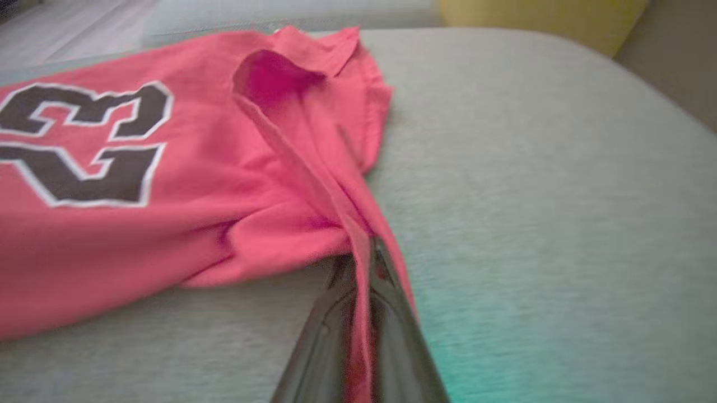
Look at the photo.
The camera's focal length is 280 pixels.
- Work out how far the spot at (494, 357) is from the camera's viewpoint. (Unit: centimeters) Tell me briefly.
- In camera coordinates, the spot at (494, 357) has a depth of 10.4 centimeters.
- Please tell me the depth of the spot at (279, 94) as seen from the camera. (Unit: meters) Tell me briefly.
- From the lens, the spot at (279, 94) is about 0.180 meters away.
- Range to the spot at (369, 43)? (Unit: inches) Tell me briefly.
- Looking through the camera, the spot at (369, 43) is about 10.1 inches away.
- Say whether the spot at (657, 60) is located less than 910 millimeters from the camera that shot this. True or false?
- True.
